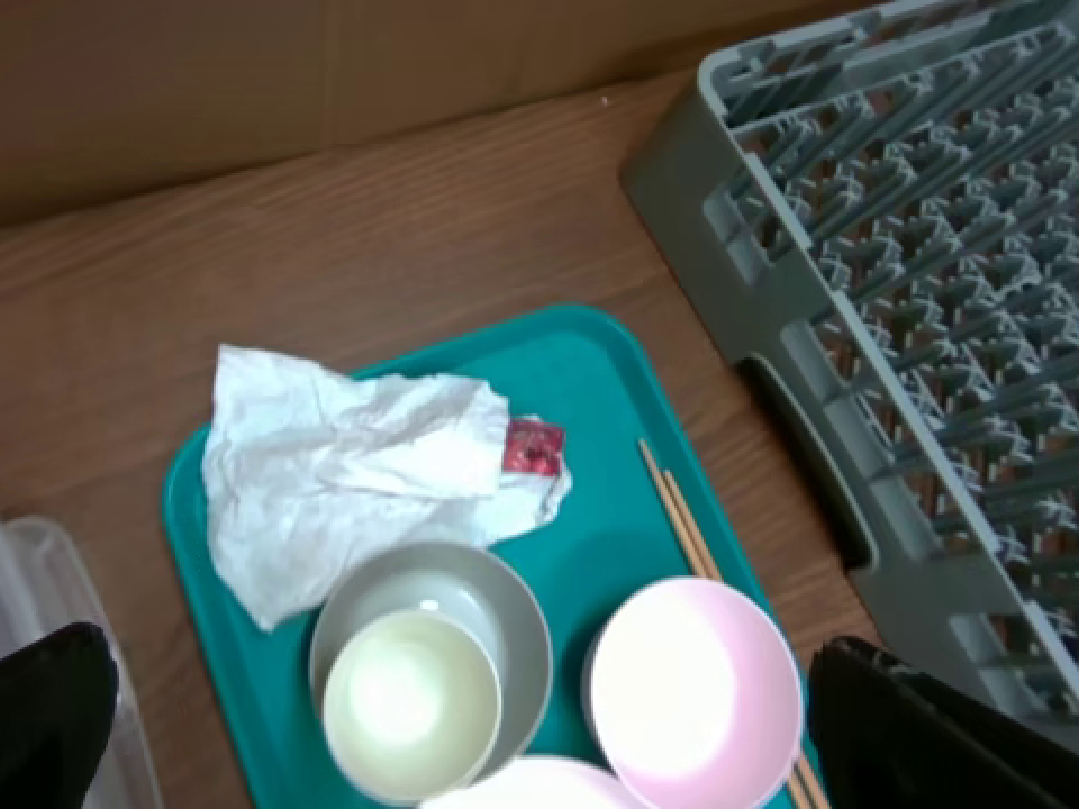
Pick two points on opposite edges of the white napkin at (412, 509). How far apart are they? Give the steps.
True span ~ 18.2 cm
Opposite edges: (205, 482), (535, 526)
Span in pixels = sqrt((535 - 205)**2 + (526 - 482)**2) = 333 px
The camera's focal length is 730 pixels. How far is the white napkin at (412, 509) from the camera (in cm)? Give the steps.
Depth = focal length * true span / span in pixels = 730 * 18.2 / 333 = 39.9 cm
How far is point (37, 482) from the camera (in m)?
0.39
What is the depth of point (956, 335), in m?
0.52
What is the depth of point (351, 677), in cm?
31.2
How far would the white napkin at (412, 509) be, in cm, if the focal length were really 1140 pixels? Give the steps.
Depth = focal length * true span / span in pixels = 1140 * 18.2 / 333 = 62.3 cm
